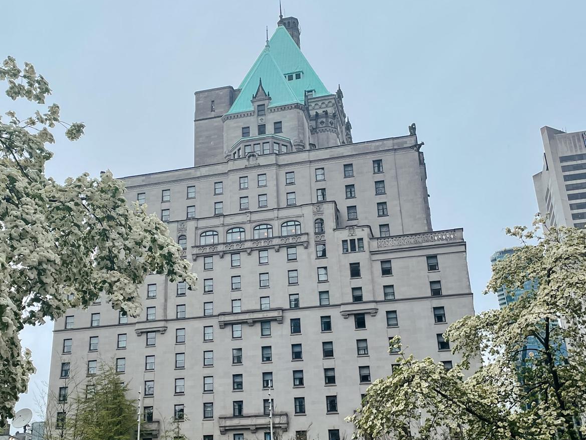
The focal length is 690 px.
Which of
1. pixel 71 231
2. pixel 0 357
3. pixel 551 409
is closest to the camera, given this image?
pixel 0 357

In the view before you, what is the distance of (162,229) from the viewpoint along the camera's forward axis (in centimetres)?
1668

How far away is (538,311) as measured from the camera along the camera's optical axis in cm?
2074

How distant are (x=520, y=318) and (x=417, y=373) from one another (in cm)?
361

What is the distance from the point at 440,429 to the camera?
2880 inches

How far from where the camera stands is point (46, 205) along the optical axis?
15.0 meters

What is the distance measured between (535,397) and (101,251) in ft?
48.3

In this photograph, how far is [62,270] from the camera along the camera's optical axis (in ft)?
49.7

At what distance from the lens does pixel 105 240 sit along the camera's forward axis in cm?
1574

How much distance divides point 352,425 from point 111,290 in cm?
6527

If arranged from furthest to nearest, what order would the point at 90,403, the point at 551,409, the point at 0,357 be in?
the point at 90,403 → the point at 551,409 → the point at 0,357

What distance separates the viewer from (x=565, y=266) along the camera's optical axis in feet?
73.0

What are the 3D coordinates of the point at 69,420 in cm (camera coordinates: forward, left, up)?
(6869, 2279, -2048)

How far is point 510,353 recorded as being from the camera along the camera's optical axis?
2199cm

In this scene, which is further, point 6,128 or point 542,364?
point 542,364

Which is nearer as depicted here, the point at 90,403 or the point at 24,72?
the point at 24,72

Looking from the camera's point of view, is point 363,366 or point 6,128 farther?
point 363,366

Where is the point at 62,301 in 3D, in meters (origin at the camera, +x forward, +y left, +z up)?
(15.06, 5.16, -1.83)

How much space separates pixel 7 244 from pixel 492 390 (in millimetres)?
14842

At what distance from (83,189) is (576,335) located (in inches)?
594

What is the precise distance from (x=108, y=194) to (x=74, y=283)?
2226 mm

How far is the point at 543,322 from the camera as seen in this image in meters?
21.3

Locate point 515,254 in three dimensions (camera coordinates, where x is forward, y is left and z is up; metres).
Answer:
(23.04, -7.01, -1.10)
